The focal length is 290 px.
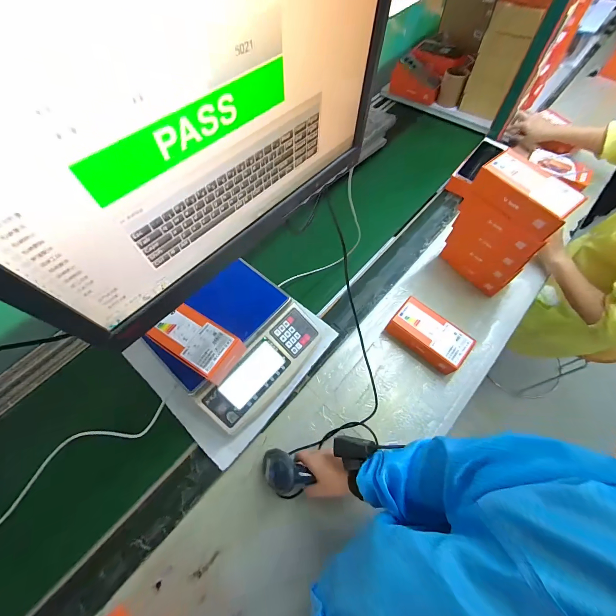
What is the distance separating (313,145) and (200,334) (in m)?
0.40

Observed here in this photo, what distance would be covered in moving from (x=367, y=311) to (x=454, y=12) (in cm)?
141.3

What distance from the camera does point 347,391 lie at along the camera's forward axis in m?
0.67

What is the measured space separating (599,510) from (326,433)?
0.51 metres

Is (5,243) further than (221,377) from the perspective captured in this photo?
No

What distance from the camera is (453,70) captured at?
3.596ft

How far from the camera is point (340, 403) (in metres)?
0.66

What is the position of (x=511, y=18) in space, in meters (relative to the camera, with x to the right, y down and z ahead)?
(0.619, -0.883, 0.873)

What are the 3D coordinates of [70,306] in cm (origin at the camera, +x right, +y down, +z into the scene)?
(-17.0, -0.1, 20.5)

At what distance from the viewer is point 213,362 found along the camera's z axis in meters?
0.53

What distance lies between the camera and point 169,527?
576 millimetres

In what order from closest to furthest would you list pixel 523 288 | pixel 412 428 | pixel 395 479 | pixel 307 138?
pixel 307 138 < pixel 395 479 < pixel 412 428 < pixel 523 288

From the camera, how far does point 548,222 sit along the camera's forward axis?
0.55m

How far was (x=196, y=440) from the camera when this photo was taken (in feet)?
2.05

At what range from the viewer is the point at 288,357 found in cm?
64.0

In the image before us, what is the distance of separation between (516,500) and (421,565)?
0.293 feet

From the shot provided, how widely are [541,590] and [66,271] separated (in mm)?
343

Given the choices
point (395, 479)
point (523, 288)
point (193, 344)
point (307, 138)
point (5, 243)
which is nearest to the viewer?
point (5, 243)

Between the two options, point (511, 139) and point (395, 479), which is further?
point (511, 139)

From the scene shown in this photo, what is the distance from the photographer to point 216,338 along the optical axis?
0.55m

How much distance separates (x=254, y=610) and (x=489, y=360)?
2.317 feet

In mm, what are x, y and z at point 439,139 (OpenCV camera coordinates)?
(540, -691, 1177)

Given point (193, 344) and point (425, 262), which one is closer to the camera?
point (193, 344)
